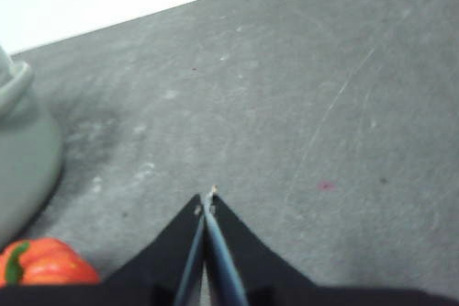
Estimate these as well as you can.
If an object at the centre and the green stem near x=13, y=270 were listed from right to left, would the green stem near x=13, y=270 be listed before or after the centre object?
After.
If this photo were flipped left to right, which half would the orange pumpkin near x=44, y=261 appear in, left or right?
Right.
